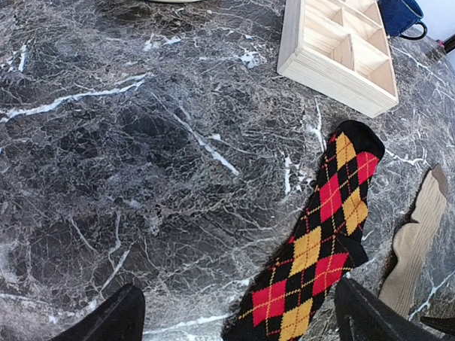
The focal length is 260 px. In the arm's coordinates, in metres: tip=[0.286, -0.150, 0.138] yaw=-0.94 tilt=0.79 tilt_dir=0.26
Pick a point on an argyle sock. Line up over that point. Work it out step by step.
Argyle sock: pixel (323, 248)
Spot straight below the gripper: (189, 266)
Gap right in the picture ≈ 0.136 m
Gap up in the picture ≈ 0.010 m
Picture right, in the arm's axes = (cos(yaw), sin(yaw)) = (cos(-0.94), sin(-0.94)) = (0.590, -0.808)
Picture up, in the arm's axes = (-sin(yaw), cos(yaw)) = (0.808, 0.590)
Move = gap right × picture right + gap up × picture up = 0.136 × (0.590, -0.808) + 0.010 × (0.808, 0.590) = (0.088, -0.104) m
Target = tip + move = (0.286, -0.150) + (0.088, -0.104) = (0.374, -0.254) m
Length of the move = √(0.088² + (-0.104)²) = 0.136 m
Lined up before the move (within 0.02 m)? 0.136 ≥ 0.02, so no
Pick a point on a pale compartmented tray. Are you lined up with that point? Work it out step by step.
Pale compartmented tray: pixel (335, 49)
Spot straight below the gripper: (189, 266)
Gap right in the picture ≈ 0.187 m
Gap up in the picture ≈ 0.267 m
Picture right, in the arm's axes = (cos(yaw), sin(yaw)) = (cos(-0.94), sin(-0.94)) = (0.590, -0.808)
Picture up, in the arm's axes = (-sin(yaw), cos(yaw)) = (0.808, 0.590)
Move = gap right × picture right + gap up × picture up = 0.187 × (0.590, -0.808) + 0.267 × (0.808, 0.590) = (0.326, 0.006) m
Target = tip + move = (0.286, -0.150) + (0.326, 0.006) = (0.612, -0.144) m
Length of the move = √(0.326² + 0.006²) = 0.326 m
Lined up (within 0.02 m)? 0.326 ≥ 0.02, so no
